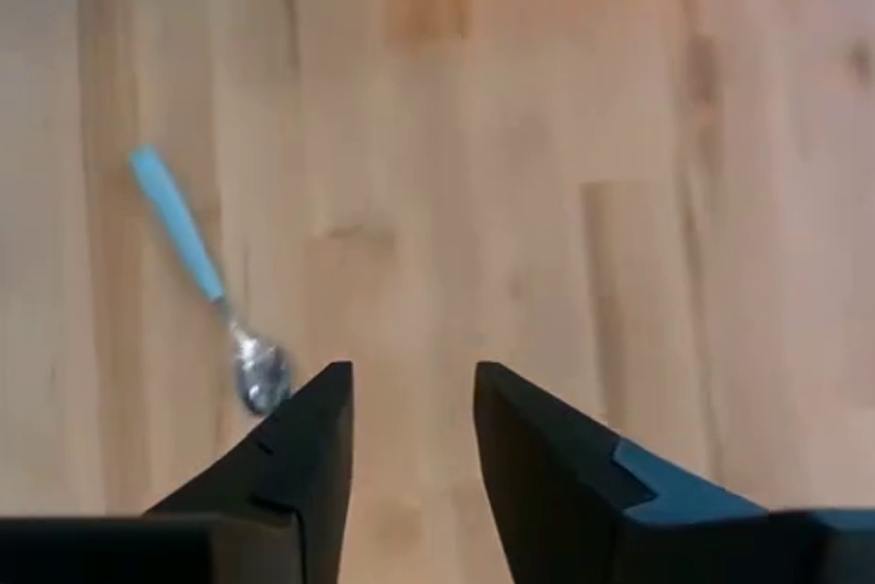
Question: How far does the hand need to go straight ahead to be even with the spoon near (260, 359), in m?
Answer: The spoon near (260, 359): 0.169 m.

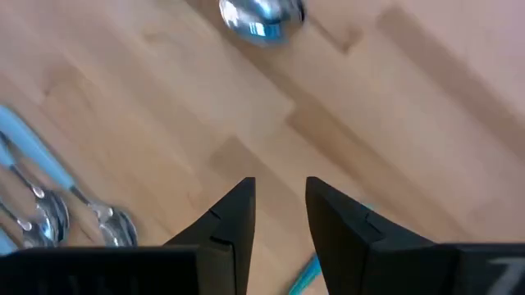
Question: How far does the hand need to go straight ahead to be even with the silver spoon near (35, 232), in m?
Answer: The silver spoon near (35, 232): 0.079 m.

